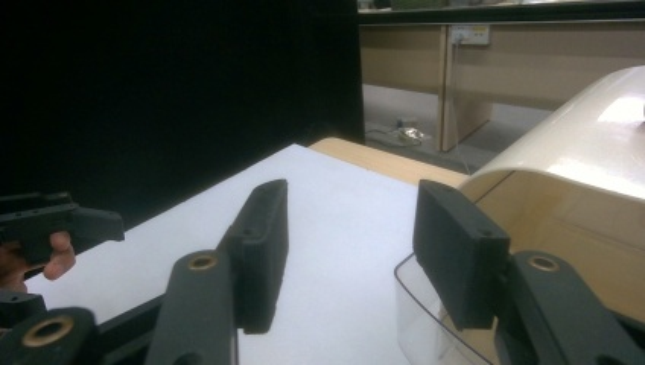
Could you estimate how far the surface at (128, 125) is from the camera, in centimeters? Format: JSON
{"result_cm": 80}
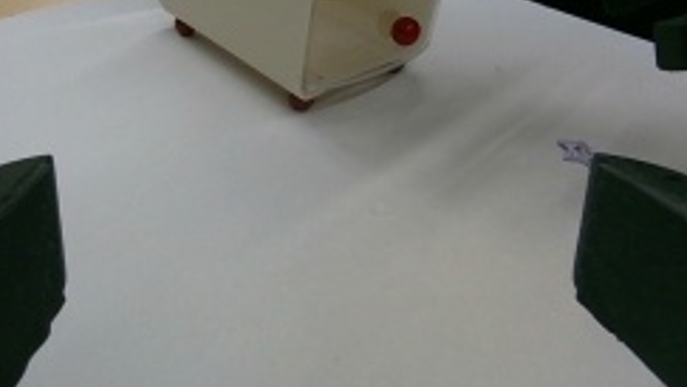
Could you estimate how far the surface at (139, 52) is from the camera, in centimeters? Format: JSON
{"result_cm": 42}
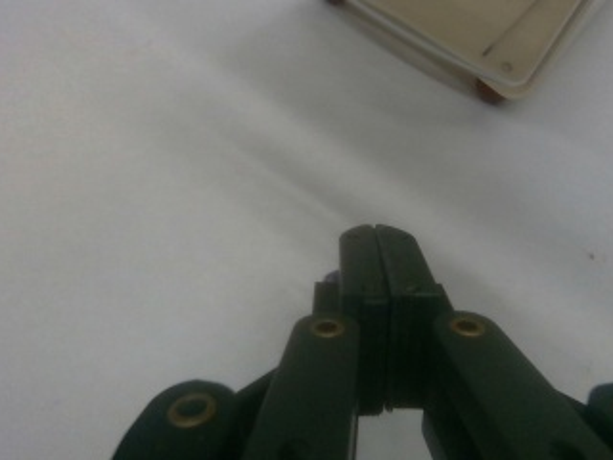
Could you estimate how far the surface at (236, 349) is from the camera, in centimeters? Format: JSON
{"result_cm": 14}
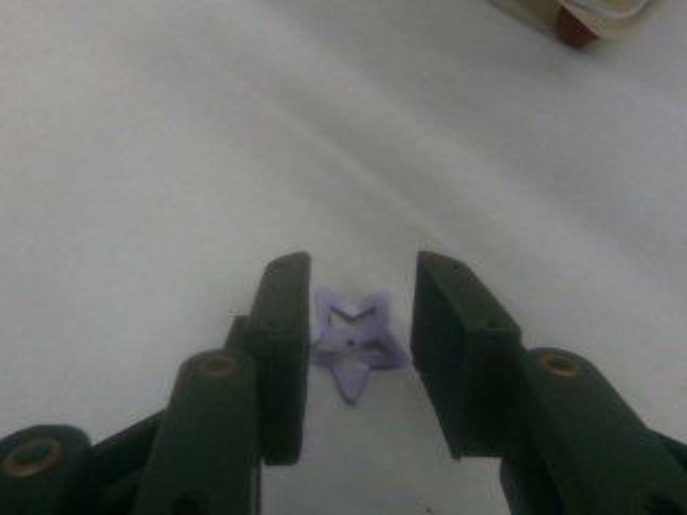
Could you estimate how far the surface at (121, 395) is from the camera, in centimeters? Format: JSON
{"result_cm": 11}
